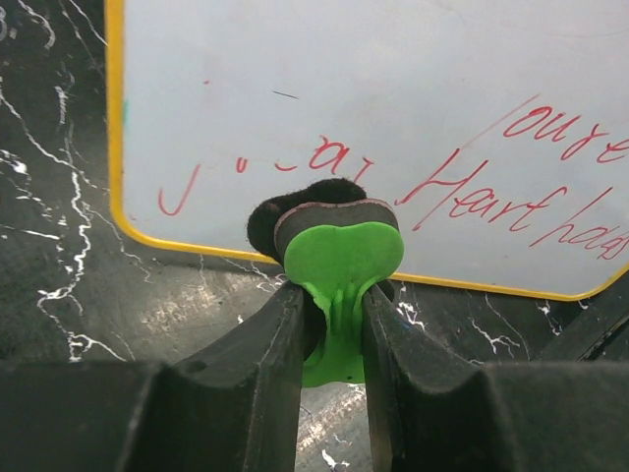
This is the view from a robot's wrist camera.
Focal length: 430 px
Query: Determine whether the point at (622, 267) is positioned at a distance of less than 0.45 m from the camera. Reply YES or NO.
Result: YES
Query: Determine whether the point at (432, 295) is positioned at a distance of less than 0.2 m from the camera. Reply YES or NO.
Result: NO
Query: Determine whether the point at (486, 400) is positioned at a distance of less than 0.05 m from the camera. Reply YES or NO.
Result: YES
